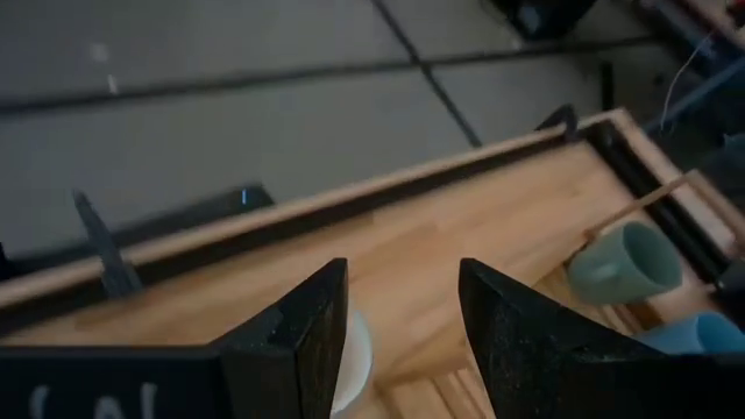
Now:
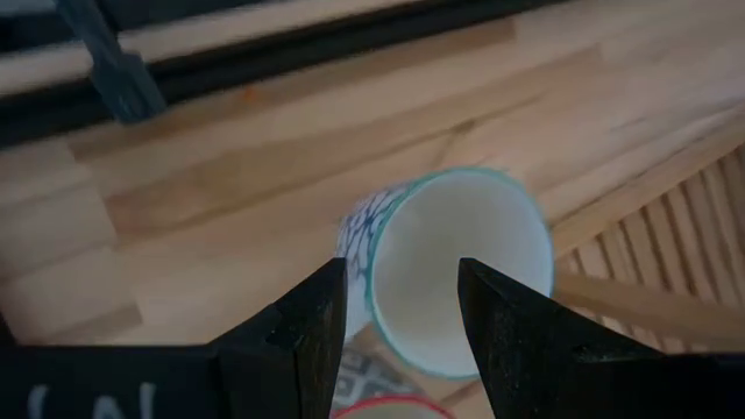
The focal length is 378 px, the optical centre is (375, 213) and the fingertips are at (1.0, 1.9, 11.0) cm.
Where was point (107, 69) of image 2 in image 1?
[111, 269]
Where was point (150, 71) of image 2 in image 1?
[135, 269]
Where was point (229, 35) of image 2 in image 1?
[188, 244]
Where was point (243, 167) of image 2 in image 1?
[191, 324]
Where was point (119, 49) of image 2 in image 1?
[119, 256]
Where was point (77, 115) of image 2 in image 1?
[82, 300]
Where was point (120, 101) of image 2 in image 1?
[115, 287]
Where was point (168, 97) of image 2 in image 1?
[144, 284]
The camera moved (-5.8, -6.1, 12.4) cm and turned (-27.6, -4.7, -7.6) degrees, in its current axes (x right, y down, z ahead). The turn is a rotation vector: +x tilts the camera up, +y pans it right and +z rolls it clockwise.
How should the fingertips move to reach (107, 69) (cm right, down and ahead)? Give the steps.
Match in image 1: (111, 269)
Lens distortion: small
Corrected for the turn = (111, 269) rotated by (27.6, 4.7, 7.6) degrees = (146, 49)
Parallax in x = 146 - 107 = 39 px
Pixels from centre = 146 - 375 = -229 px
Depth = (focal length · move right - pixels from centre · move ahead) / parallax = (378 · (-5.8) - (-229) · 12.4) / 39 = (-2192.4 - (-2839.6)) / 39 = 647.2 / 39 = 16.6 cm
Right of the camera ≈ -11.9 cm
Down from the camera ≈ -6.5 cm
From the fingertips = (right, down, depth) - fingertips = (-11.9, -6.5, 16.6) - (1.0, 1.9, 11.0) = (-12.9, -8.4, 5.6) cm
Between the fingers? no
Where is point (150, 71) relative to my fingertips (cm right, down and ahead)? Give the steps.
Match in image 1: (135, 269)
Lens distortion: small, but the shift is too small to rely on once the turn is undone
Estimated depth ≈ 19.1 cm
Right of the camera ≈ -11.5 cm
Down from the camera ≈ -7.3 cm
From the fingertips = (right, down, depth) - fingertips = (-11.5, -7.3, 19.1) - (1.0, 1.9, 11.0) = (-12.5, -9.2, 8.1) cm
Between the fingers? no
